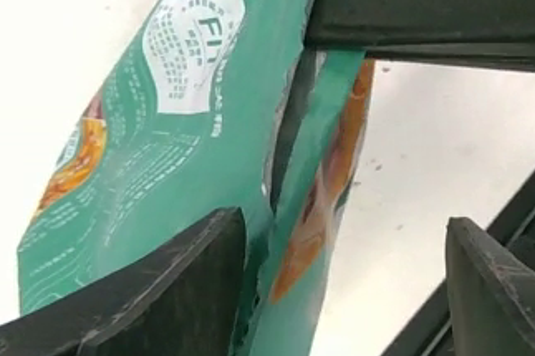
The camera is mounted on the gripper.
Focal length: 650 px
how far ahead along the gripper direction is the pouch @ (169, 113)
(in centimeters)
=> About 8.5 centimeters, forward only.
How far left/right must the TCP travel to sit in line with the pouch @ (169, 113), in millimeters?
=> Roughly 70 millimeters left for the pouch @ (169, 113).
